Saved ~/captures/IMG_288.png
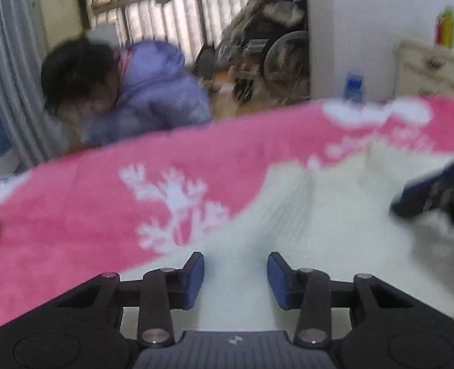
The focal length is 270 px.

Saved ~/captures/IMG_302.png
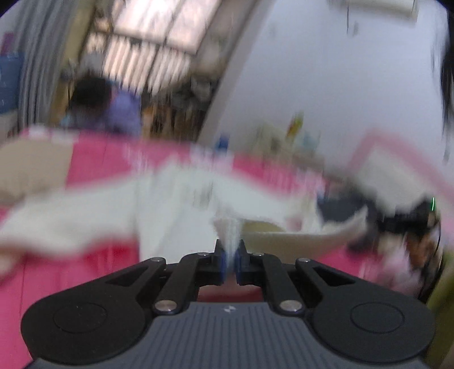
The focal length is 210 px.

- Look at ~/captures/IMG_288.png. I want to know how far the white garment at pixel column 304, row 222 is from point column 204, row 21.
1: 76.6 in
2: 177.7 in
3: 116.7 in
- 3: 116.7 in
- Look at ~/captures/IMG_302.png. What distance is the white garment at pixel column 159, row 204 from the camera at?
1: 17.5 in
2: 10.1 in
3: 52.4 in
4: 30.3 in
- 1: 17.5 in
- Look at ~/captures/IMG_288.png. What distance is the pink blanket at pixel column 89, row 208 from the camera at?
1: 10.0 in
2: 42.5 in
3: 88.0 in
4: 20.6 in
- 1: 10.0 in
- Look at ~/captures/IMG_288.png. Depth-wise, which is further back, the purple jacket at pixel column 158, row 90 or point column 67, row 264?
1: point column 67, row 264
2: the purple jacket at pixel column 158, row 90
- 2: the purple jacket at pixel column 158, row 90
